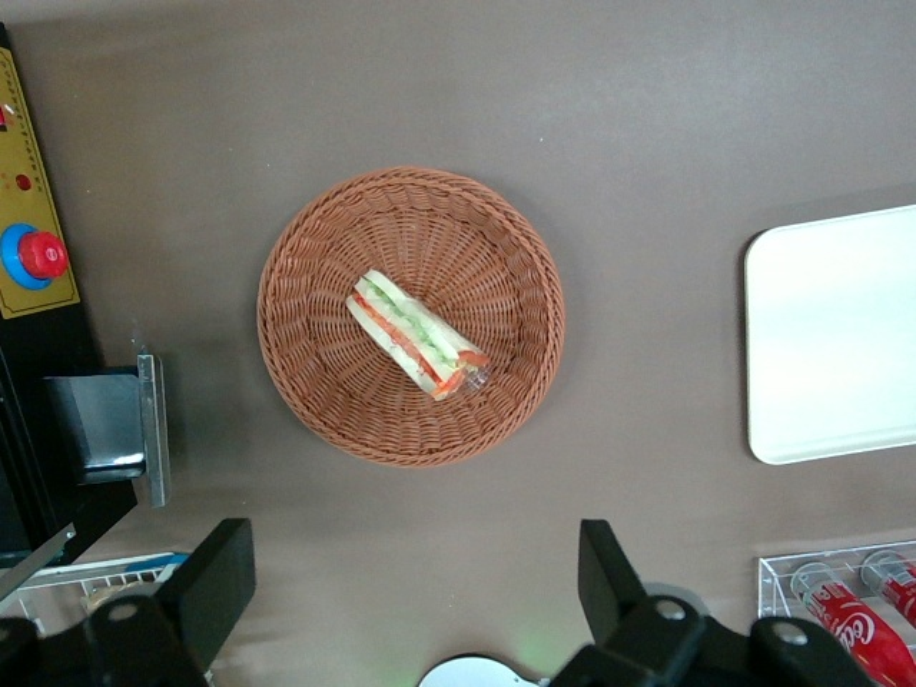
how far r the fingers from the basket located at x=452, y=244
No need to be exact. About 42 centimetres from the basket located at x=452, y=244.
